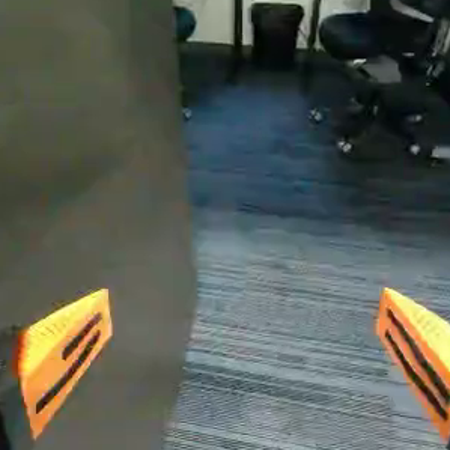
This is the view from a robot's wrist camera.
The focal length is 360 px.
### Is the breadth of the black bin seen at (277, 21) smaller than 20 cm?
No

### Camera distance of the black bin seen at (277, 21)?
2.486 m

